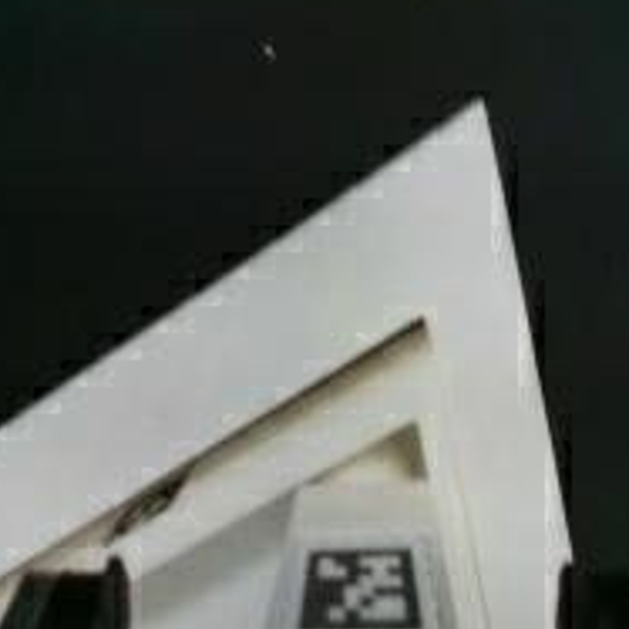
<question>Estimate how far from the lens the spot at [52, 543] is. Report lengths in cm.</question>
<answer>roughly 13.4cm</answer>
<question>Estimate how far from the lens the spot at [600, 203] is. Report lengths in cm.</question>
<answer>roughly 13.9cm</answer>
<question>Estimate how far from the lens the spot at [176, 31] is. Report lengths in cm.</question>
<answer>roughly 14.9cm</answer>
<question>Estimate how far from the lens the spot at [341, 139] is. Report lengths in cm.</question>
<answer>roughly 14.5cm</answer>
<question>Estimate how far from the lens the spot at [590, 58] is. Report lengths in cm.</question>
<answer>roughly 13.6cm</answer>
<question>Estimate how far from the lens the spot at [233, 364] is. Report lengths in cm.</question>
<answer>roughly 12.4cm</answer>
